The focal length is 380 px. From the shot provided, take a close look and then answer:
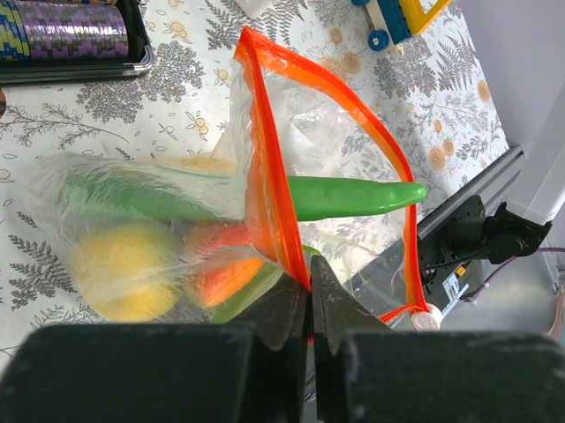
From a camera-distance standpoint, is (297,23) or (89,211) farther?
(297,23)

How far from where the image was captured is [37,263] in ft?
0.986

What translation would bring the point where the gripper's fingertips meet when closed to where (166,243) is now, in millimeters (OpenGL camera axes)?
(-90, -2, -118)

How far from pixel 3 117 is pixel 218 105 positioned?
0.573ft

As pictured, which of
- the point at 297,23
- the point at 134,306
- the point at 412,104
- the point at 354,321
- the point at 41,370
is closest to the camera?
the point at 41,370

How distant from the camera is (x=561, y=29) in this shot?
589 millimetres

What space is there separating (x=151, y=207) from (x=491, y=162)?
0.615 m

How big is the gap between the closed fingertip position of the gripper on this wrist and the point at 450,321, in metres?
0.486

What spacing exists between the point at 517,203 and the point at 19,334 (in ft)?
1.635

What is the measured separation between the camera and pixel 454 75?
2.051 feet

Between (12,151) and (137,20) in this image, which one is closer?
(12,151)

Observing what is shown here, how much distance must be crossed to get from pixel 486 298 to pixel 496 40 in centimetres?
46.9

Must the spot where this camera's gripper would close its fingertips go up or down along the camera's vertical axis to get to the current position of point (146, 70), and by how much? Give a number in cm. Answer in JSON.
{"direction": "up", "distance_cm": 13.7}

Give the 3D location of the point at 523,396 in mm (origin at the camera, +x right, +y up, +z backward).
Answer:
(19, -15, -29)

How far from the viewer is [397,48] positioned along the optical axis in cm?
55.0

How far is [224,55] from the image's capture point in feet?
1.322

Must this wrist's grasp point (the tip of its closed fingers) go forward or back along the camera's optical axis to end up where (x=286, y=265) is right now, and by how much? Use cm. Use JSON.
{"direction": "back", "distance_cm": 2.9}

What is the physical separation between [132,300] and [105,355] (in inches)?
10.02

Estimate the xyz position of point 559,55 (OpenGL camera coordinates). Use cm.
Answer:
(47.5, 26.8, -60.9)

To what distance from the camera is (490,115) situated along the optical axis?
67.4 cm

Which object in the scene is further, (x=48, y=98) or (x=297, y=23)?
(x=297, y=23)

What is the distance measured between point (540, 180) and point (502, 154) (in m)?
0.328

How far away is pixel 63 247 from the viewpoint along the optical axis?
0.295 metres

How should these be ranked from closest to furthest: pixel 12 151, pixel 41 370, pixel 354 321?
pixel 41 370
pixel 354 321
pixel 12 151

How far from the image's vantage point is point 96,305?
28.7 cm

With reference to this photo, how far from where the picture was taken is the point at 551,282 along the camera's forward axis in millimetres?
726

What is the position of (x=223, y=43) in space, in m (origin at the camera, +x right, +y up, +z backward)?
(-0.061, 0.176, -0.405)
